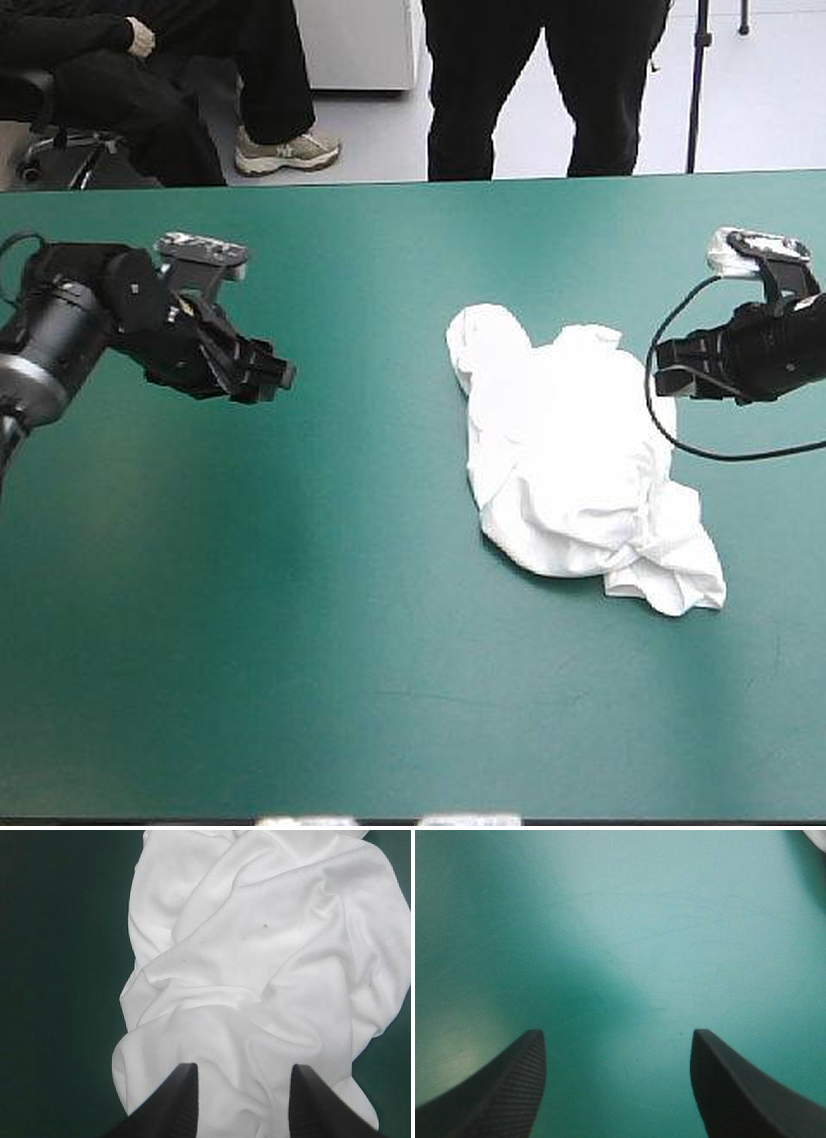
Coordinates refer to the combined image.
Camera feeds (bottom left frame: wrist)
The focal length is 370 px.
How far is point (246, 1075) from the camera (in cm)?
22.7
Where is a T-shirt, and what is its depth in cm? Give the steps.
Location: (264, 973)
Opposite edges: (122, 1010), (399, 1010)
Size in the image = 399 − 122 = 277 px
Real size ≈ 21.2 cm
Depth = focal length × real size / size in the image = 370 × 21.2 / 277 = 28.3 cm
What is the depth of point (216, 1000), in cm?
25.8
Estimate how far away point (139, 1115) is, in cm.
8.6
